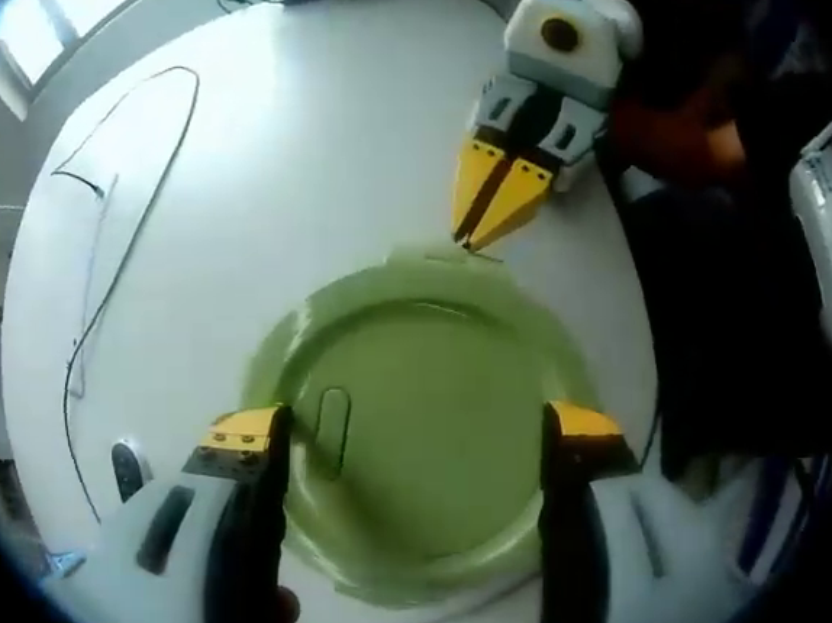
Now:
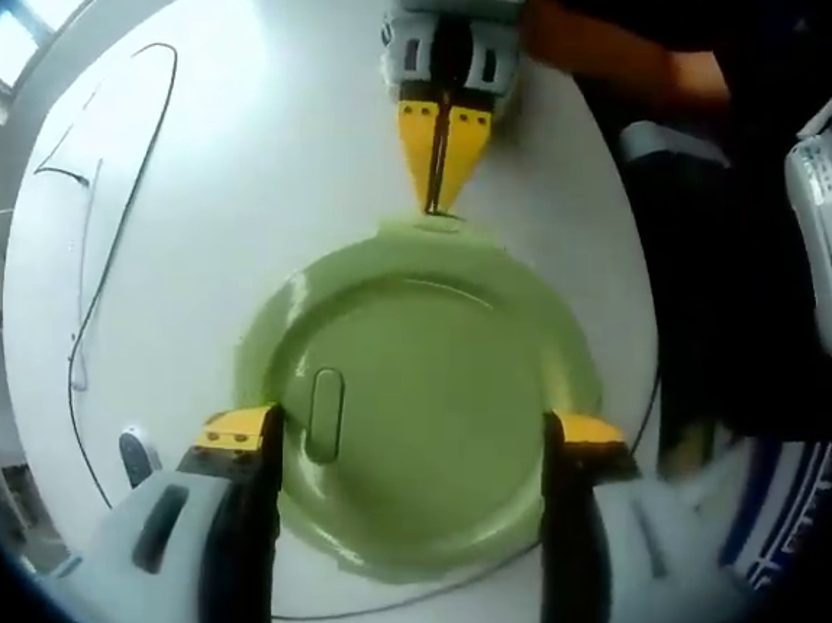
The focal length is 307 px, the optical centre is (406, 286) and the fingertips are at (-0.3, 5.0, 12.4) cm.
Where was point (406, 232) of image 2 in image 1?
[416, 259]
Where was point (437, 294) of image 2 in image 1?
[447, 319]
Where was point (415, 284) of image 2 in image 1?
[426, 308]
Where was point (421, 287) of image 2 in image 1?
[432, 311]
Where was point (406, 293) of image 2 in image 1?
[418, 317]
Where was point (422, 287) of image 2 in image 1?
[433, 312]
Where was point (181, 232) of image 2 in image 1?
[194, 252]
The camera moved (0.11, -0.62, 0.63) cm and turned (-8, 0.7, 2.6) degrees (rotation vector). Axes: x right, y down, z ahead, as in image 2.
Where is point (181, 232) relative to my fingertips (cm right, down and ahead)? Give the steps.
In image 1: (194, 252)
Lens distortion: too large to triangulate
Depth ≈ 20.7 cm
Right of the camera ≈ -19.2 cm
Down from the camera ≈ -4.6 cm
From the fingertips = (right, down, depth) - fingertips = (-19.2, -4.6, 20.7) - (-0.3, 5.0, 12.4) = (-18.9, -9.6, 8.3) cm
Would the fingertips close on that exact spot? no
